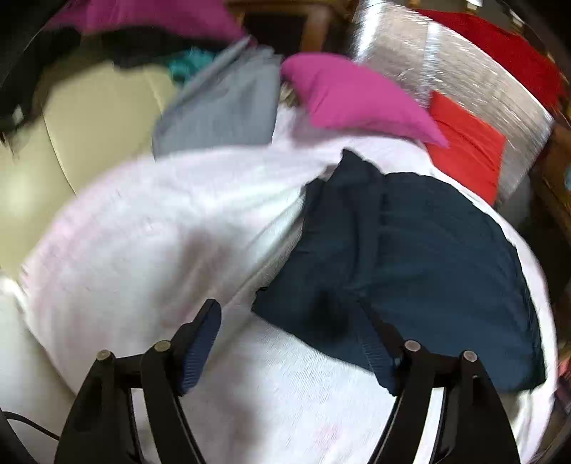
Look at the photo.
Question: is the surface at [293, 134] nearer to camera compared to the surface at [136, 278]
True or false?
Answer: false

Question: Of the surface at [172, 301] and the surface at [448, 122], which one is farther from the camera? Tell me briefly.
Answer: The surface at [448, 122] is further away.

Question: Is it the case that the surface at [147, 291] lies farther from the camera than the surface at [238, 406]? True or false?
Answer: true

